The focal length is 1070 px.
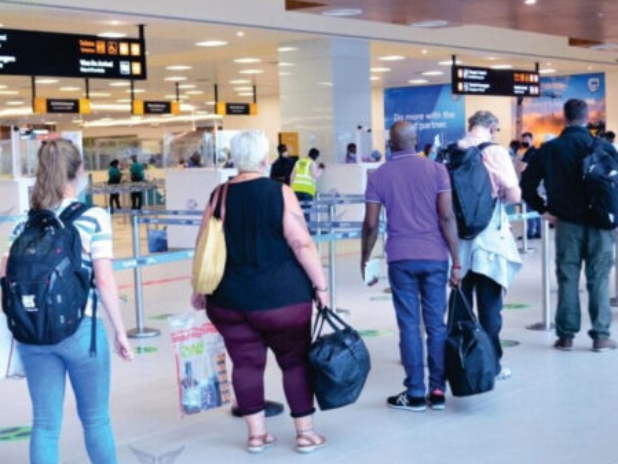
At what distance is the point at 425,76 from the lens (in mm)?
31581

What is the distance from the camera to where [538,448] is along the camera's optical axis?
5198 millimetres

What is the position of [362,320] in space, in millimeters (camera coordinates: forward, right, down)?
(9313, 465, 764)

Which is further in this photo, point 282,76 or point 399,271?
point 282,76

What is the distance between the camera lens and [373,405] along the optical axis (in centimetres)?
620

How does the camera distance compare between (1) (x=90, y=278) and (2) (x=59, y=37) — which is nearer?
(1) (x=90, y=278)

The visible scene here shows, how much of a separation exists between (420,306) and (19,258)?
2.88 meters

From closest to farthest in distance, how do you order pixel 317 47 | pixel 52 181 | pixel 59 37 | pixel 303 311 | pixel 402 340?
1. pixel 52 181
2. pixel 303 311
3. pixel 402 340
4. pixel 59 37
5. pixel 317 47

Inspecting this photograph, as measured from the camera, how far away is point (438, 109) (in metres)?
34.5

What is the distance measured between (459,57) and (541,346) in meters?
19.1

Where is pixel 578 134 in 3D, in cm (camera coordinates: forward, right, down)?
(735, 183, -66)

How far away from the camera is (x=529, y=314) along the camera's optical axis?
9.24 m

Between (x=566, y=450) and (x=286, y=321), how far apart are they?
4.84 feet

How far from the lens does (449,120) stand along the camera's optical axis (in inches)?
1354

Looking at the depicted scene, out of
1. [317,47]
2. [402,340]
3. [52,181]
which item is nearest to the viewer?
[52,181]

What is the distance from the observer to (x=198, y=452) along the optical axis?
5.35 metres

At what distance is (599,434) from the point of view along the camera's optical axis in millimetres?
5407

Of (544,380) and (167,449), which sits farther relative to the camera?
(544,380)

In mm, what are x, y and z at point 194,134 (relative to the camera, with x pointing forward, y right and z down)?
(17165, -1827, -1562)

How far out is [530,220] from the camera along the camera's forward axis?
647 inches

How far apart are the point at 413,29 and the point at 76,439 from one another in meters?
15.8

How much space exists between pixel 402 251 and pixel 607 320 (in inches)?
91.4

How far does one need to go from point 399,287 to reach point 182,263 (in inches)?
360
